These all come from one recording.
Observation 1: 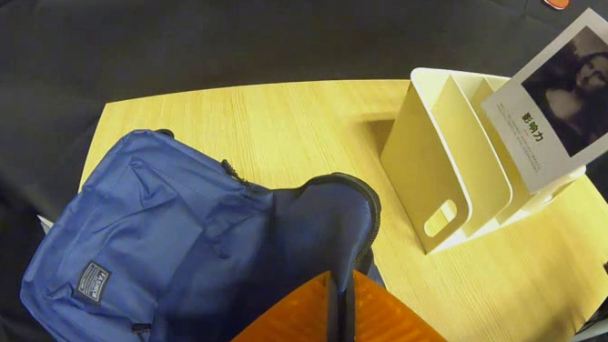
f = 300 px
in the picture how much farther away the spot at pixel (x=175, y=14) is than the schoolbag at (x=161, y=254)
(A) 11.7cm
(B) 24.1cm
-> (A) 11.7cm
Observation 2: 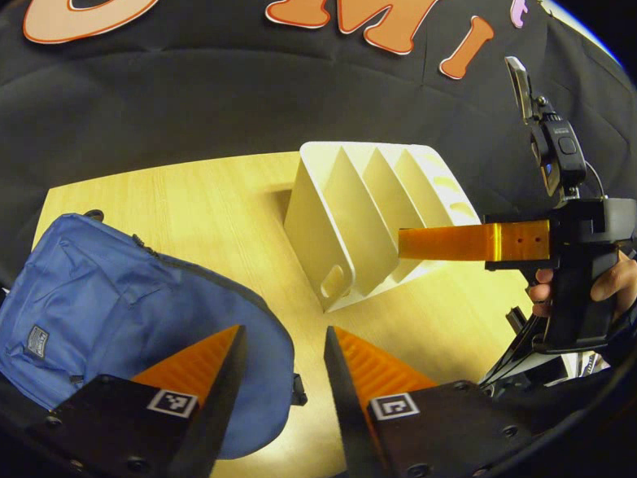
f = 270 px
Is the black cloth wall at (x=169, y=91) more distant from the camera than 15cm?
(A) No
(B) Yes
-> (B) Yes
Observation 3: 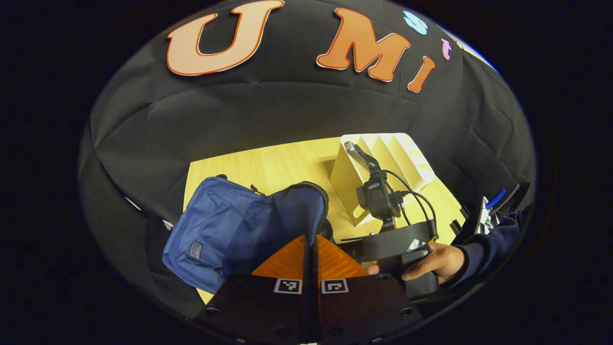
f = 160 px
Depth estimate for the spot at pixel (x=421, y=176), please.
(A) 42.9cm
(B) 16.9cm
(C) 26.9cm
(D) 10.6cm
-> (A) 42.9cm
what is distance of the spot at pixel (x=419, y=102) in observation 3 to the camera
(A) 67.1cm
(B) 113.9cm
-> (A) 67.1cm
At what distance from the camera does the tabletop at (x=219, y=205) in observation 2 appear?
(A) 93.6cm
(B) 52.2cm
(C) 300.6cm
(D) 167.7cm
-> (B) 52.2cm
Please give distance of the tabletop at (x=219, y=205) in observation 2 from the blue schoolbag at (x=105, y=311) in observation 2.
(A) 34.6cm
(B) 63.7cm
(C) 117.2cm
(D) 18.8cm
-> (A) 34.6cm
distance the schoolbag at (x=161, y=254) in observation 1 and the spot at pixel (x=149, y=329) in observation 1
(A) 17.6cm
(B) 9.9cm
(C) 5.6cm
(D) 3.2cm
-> (B) 9.9cm
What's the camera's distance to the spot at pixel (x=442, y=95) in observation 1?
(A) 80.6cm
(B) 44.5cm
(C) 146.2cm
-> (B) 44.5cm
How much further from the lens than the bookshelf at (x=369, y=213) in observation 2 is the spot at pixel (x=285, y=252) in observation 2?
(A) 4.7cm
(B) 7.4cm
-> (B) 7.4cm
